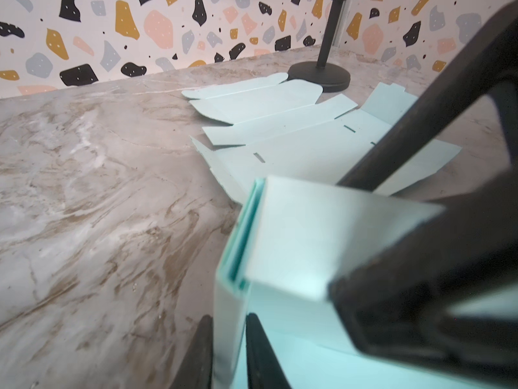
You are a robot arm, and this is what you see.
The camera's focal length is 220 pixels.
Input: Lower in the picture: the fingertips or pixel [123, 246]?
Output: the fingertips
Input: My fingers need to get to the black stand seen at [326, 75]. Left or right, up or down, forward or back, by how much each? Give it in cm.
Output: right by 18.1, then up by 10.6, then forward by 38.3
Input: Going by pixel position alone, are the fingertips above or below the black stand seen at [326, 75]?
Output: below
